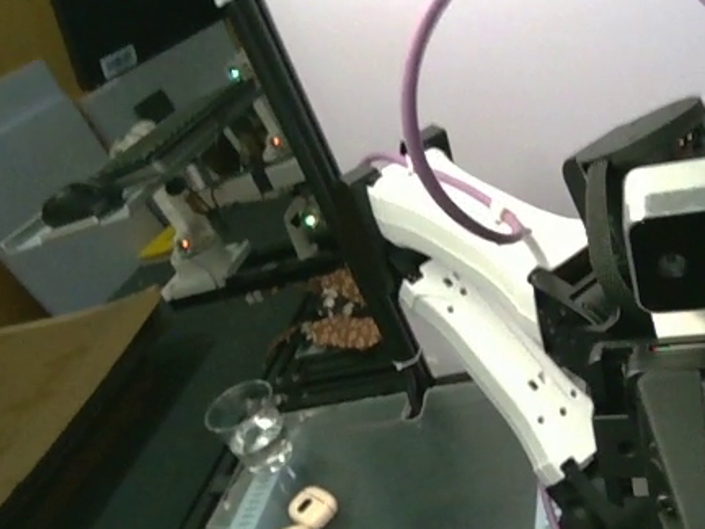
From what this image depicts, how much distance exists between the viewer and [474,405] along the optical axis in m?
0.845

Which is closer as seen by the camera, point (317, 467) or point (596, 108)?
point (596, 108)

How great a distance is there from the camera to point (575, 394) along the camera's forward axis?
50.9 centimetres

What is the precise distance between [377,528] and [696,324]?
0.584 metres

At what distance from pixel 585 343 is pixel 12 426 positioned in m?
2.644

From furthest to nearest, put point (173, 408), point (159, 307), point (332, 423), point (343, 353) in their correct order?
point (159, 307) → point (173, 408) → point (343, 353) → point (332, 423)

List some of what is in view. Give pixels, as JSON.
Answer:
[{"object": "glass cup", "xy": [242, 423]}]

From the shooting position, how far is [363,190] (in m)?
0.527

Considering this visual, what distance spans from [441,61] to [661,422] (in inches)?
22.15

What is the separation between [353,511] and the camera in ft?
2.550

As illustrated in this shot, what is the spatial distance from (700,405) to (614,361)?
0.041m

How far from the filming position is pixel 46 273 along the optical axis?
382.2 centimetres

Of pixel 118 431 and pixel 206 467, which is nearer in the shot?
pixel 206 467

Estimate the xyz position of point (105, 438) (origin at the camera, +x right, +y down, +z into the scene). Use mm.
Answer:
(-890, 635, 2644)

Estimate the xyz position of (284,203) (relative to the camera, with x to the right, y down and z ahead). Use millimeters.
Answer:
(-135, -125, 1491)

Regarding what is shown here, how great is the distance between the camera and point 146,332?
2.954m

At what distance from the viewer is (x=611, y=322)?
330 millimetres

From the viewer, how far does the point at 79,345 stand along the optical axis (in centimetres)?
302.0
